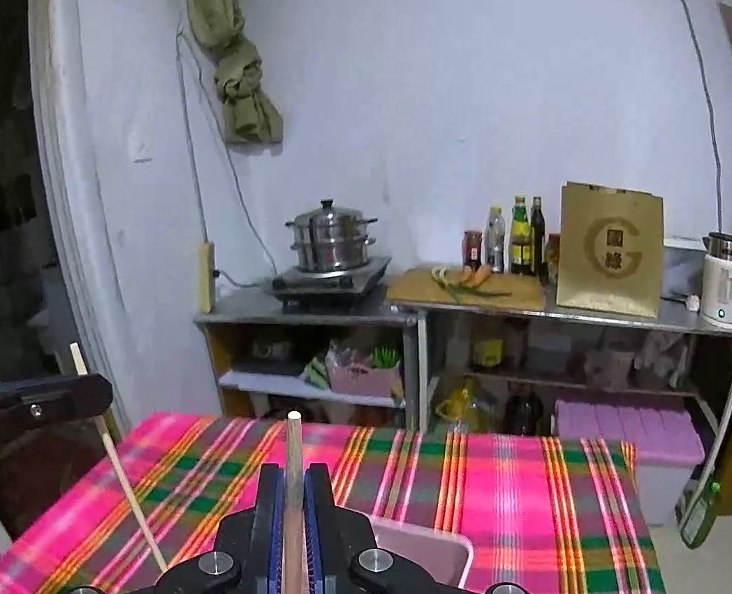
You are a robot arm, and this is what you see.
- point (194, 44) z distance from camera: 1.3 m
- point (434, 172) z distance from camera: 1.5 m
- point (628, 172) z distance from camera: 1.3 m
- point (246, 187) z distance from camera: 1.7 m
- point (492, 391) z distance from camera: 1.5 m
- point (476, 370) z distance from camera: 1.5 m
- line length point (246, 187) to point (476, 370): 1.1 m
